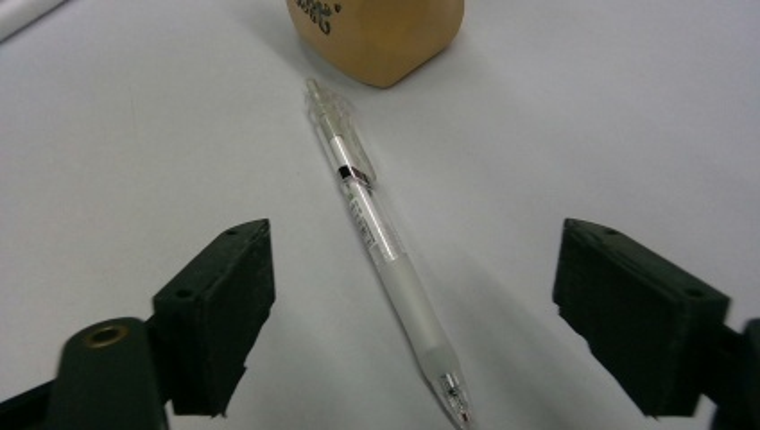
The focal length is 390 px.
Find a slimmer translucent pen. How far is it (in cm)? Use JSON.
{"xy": [436, 359], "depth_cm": 12.2}
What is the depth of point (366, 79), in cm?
17.3
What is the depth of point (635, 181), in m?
0.150
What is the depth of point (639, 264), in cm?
7.1
